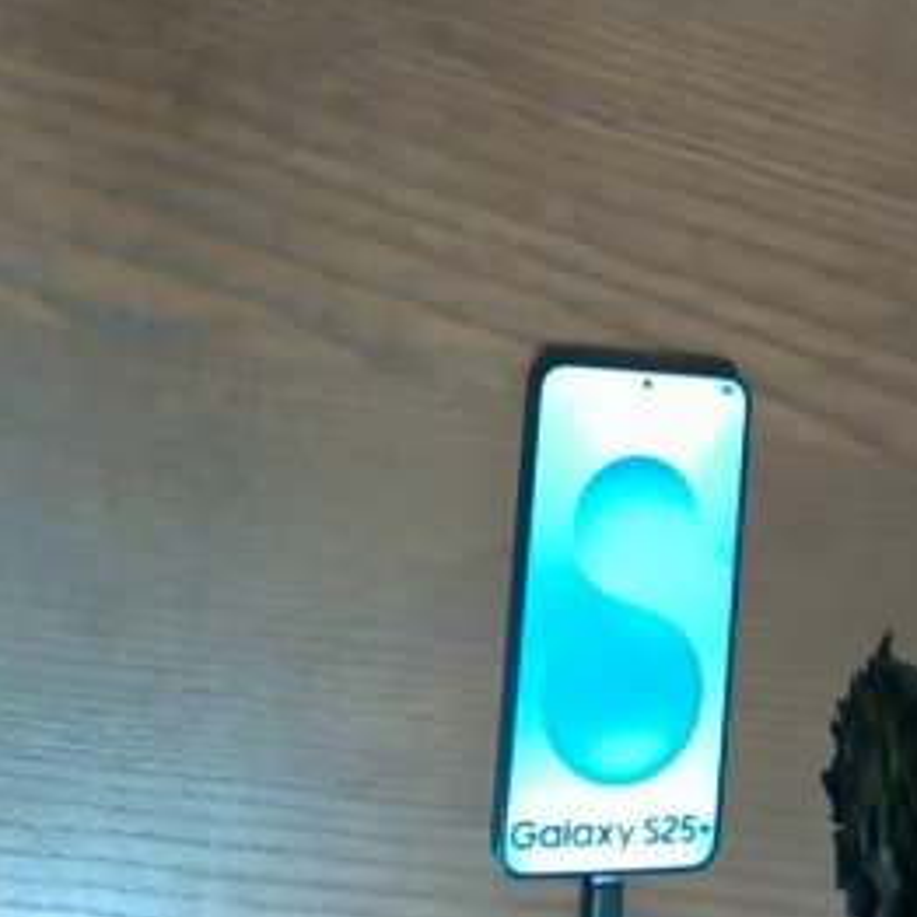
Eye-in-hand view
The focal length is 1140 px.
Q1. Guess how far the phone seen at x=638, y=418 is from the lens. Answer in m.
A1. 0.355 meters

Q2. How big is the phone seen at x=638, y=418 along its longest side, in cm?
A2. 15.8 centimeters

